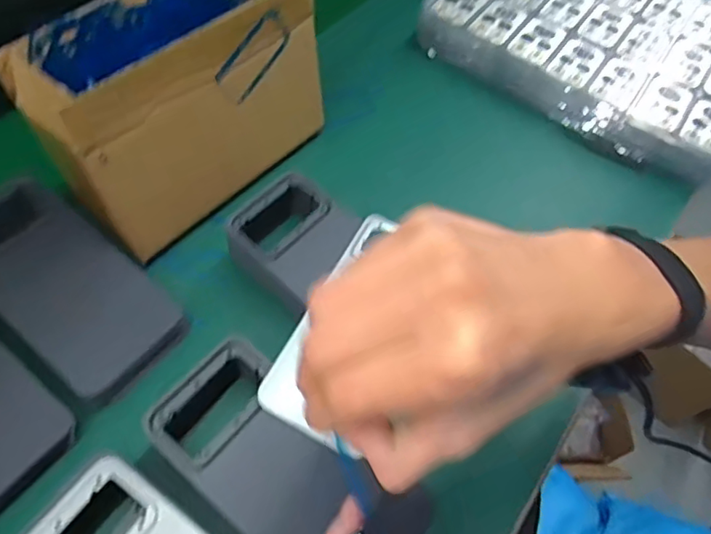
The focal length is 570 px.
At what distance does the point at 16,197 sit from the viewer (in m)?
0.42

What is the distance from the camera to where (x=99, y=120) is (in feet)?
1.09

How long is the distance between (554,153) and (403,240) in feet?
1.29

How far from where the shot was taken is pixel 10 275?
0.39 meters

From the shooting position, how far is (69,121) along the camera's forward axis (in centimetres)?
32.3

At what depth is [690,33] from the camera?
539 millimetres

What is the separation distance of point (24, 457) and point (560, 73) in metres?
0.50

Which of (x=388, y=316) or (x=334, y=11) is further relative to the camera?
(x=334, y=11)

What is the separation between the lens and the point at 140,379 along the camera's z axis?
39.0cm

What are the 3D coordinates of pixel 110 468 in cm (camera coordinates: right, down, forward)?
(-12.9, 10.6, 32.6)

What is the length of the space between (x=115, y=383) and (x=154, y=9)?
251mm

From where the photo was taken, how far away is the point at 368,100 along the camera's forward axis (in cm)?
57.9

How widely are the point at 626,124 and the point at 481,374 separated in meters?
0.42

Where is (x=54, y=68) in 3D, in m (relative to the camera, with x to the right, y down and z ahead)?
(-0.187, -0.125, 0.363)

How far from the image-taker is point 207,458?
33.7cm

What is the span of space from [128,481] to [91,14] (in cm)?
28.1

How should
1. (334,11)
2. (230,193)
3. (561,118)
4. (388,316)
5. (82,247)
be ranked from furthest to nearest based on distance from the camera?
(334,11) → (561,118) → (230,193) → (82,247) → (388,316)

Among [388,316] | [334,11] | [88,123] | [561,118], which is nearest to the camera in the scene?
[388,316]

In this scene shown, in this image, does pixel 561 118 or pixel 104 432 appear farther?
pixel 561 118

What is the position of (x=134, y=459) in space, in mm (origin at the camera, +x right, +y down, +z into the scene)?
(-127, 110, 356)

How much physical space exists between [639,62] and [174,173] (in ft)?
1.41

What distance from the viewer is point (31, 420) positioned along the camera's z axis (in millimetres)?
364

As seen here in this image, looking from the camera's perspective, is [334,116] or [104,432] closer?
[104,432]
